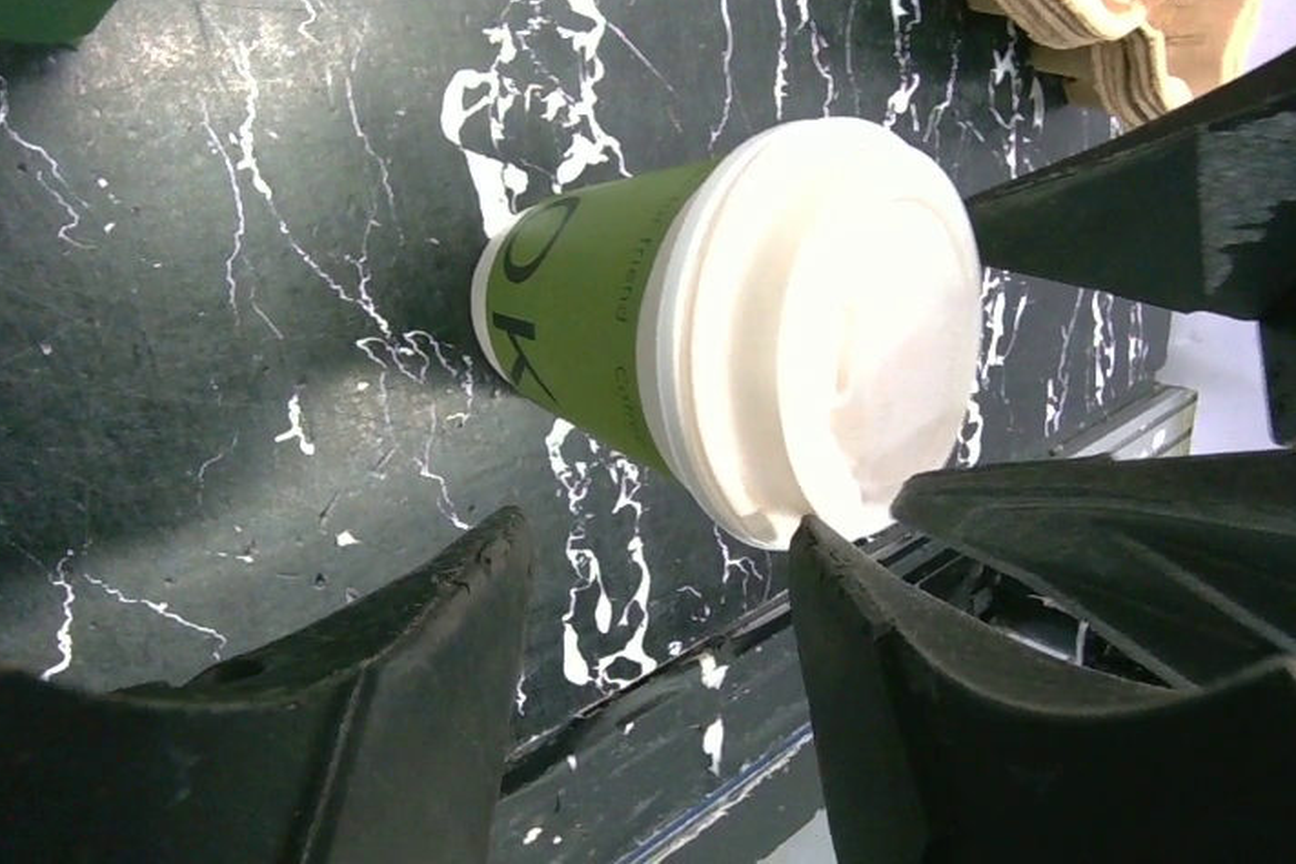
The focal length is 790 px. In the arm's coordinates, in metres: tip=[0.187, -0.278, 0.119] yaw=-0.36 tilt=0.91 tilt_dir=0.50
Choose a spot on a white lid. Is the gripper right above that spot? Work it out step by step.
White lid: pixel (816, 299)
Spot straight below the gripper: (426, 430)
Gap right in the image ≈ 0.022 m
Gap up in the image ≈ 0.044 m
Image right, in the arm's axes = (cos(yaw), sin(yaw)) = (cos(-0.36), sin(-0.36)) = (0.936, -0.352)
Image up, in the arm's axes = (-sin(yaw), cos(yaw)) = (0.352, 0.936)
Move = gap right × image right + gap up × image up = 0.022 × (0.936, -0.352) + 0.044 × (0.352, 0.936) = (0.036, 0.033) m
New position = tip + move = (0.187, -0.278) + (0.036, 0.033) = (0.223, -0.245) m
Length of the move = √(0.036² + 0.033²) = 0.049 m
Lined up (within 0.02 m)? 0.049 ≥ 0.02, so no
